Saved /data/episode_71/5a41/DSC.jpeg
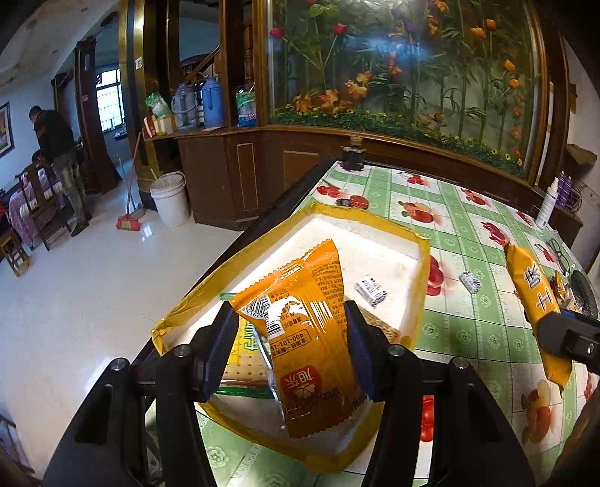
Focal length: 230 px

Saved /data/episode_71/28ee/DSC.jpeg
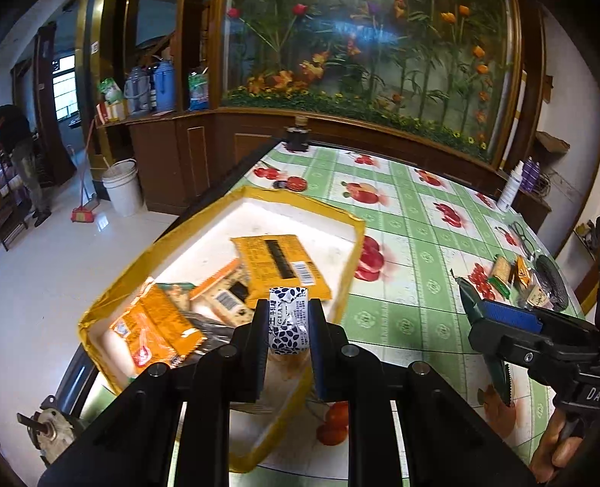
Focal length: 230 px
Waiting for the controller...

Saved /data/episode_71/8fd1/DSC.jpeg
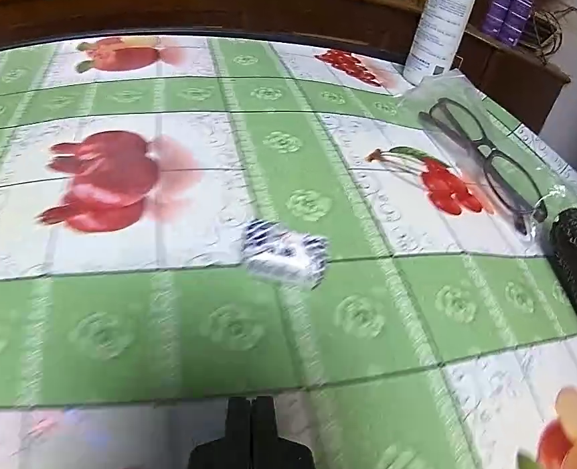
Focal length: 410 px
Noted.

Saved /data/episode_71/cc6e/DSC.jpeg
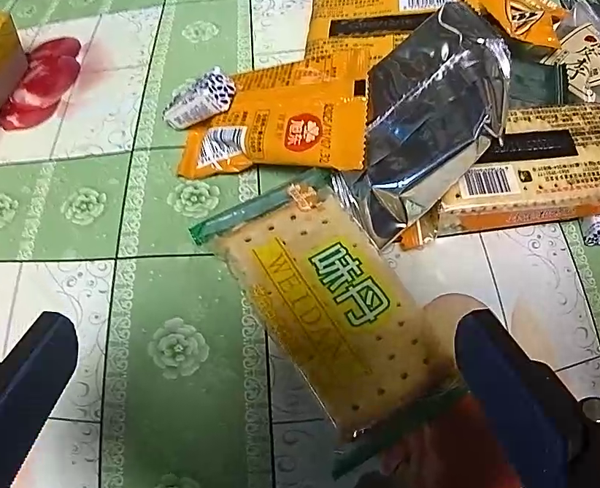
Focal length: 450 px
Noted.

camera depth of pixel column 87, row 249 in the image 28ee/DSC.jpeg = 1175mm.
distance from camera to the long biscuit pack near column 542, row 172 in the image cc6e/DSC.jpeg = 172mm.
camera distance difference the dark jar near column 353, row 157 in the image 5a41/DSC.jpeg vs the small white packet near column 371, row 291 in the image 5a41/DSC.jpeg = 324mm.
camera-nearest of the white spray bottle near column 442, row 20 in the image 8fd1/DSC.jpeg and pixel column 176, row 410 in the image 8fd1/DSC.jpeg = Pixel column 176, row 410 in the image 8fd1/DSC.jpeg.
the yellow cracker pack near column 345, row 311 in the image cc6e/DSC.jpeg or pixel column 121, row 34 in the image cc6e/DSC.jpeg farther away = Pixel column 121, row 34 in the image cc6e/DSC.jpeg.
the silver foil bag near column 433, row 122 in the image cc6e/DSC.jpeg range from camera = 165mm.
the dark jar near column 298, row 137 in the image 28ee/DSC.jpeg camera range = 562mm.
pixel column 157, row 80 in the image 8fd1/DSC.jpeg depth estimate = 292mm.
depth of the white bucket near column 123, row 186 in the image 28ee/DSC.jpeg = 1335mm.
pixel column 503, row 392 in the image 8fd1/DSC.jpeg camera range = 152mm.
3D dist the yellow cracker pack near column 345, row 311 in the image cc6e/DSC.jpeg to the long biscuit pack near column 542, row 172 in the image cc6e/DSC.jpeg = 105mm.
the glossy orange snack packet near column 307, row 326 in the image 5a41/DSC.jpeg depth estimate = 99mm.
